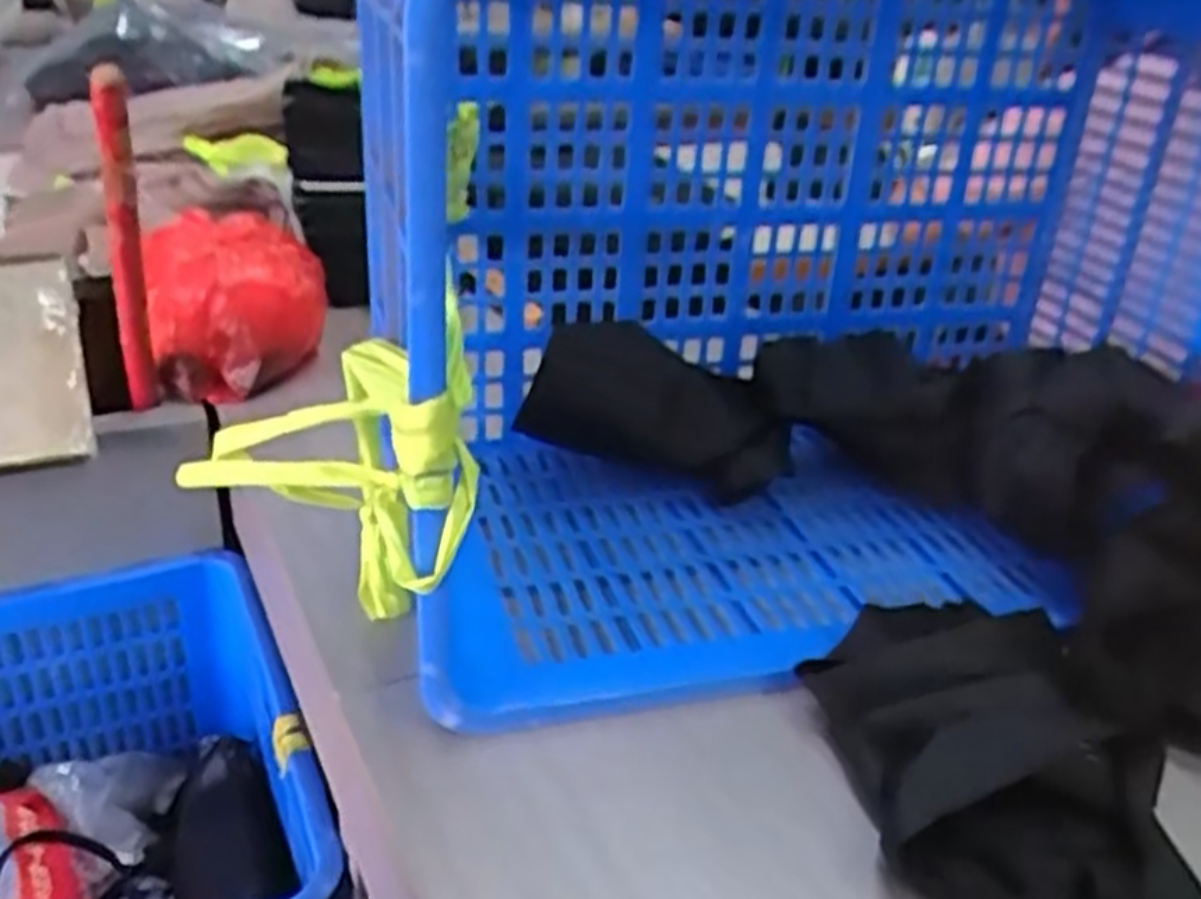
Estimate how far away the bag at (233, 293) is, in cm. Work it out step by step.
Edge pixels: (233, 211), (233, 403)
Real size ≈ 17.9 cm
Size in pixels = 403 - 211 = 192 px
Focal length ≈ 1030 px
Depth = focal length * real size / size in pixels = 1030 * 17.9 / 192 = 96.0 cm
